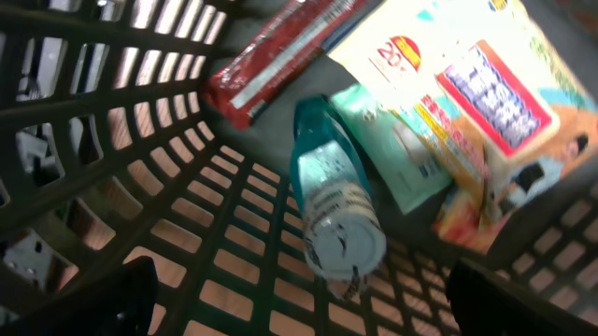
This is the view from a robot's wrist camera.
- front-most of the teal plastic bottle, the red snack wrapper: The teal plastic bottle.
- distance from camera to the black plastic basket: 15.4 cm.
